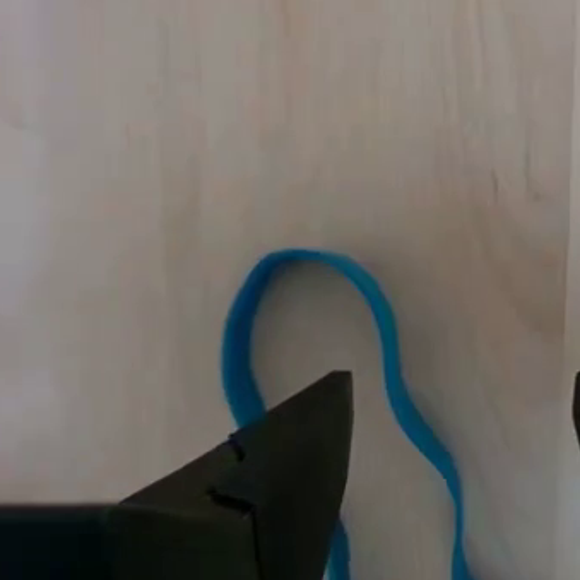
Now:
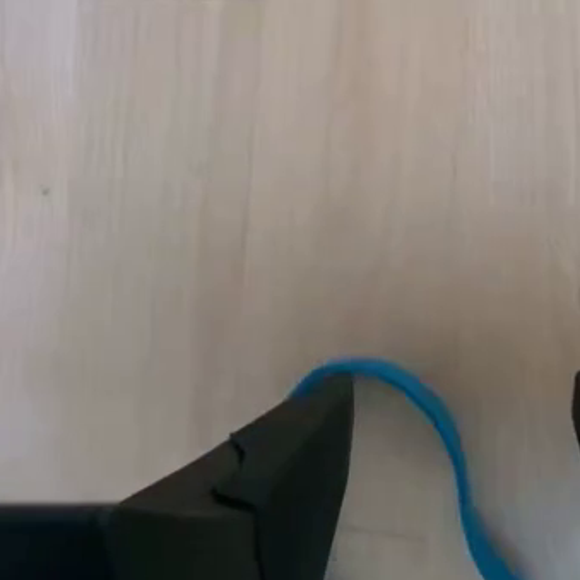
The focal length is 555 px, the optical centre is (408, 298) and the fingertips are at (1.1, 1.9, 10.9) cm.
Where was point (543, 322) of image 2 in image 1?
[460, 206]
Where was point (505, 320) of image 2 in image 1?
[428, 207]
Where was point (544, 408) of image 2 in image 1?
[468, 290]
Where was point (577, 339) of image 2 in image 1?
[492, 218]
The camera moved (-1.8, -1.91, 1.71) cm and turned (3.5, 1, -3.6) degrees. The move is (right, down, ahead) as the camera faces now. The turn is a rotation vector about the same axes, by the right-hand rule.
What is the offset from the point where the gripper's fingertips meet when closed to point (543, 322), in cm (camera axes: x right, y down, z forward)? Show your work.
In image 1: (460, 206)
Lens distortion: small
Without the rotation = (460, 206) rotated by (-3.5, -1, 3.6) degrees = (454, 244)
Disparity in x = 454 - 543 = -89 px
Pixels from centre = 454 - 408 = 46 px
Depth = (focal length * move right - pixels from centre * move ahead) / disparity = (555 * (-1.8) - 46 * 1.71) / (-89) = (-999 - 78.66) / (-89) = -1077.66 / (-89) = 12.1 cm
Right of the camera = (x - centre x) * depth / focal length = (543 - 408) * 12.1 / 555 = 2.9 cm
Down from the camera = (y - centre y) * depth / focal length = (322 - 298) * 12.1 / 555 = 0.5 cm
From the fingertips = (right, down, depth) - fingertips = (2.9, 0.5, 12.1) - (1.1, 1.9, 10.9) = (1.8, -1.4, 1.2) cm
Between the fingers? no
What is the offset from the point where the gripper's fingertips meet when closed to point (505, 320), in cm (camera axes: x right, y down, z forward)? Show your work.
In image 1: (428, 207)
Lens distortion: small
Without the rotation = (428, 207) rotated by (-3.5, -1, 3.6) degrees = (423, 243)
Disparity in x = 423 - 505 = -82 px
Pixels from centre = 423 - 408 = 15 px
Depth = (focal length * move right - pixels from centre * move ahead) / disparity = (555 * (-1.8) - 15 * 1.71) / (-82) = (-999 - 25.65) / (-82) = -1024.65 / (-82) = 12.5 cm
Right of the camera = (x - centre x) * depth / focal length = (505 - 408) * 12.5 / 555 = 2.2 cm
Down from the camera = (y - centre y) * depth / focal length = (320 - 298) * 12.5 / 555 = 0.5 cm
From the fingertips = (right, down, depth) - fingertips = (2.2, 0.5, 12.5) - (1.1, 1.9, 10.9) = (1.1, -1.4, 1.6) cm
Between the fingers? no
